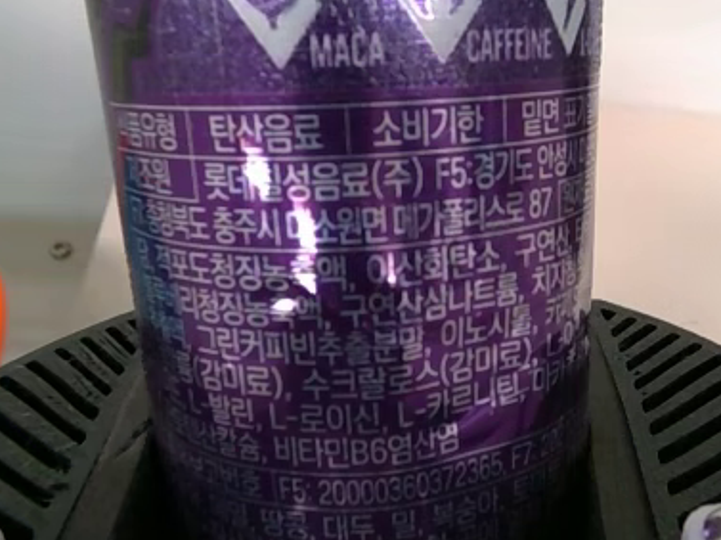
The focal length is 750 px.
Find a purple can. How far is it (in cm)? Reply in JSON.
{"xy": [347, 0], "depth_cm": 6.5}
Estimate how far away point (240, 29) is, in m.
0.07
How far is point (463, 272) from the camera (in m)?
0.07
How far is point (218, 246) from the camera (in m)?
0.07
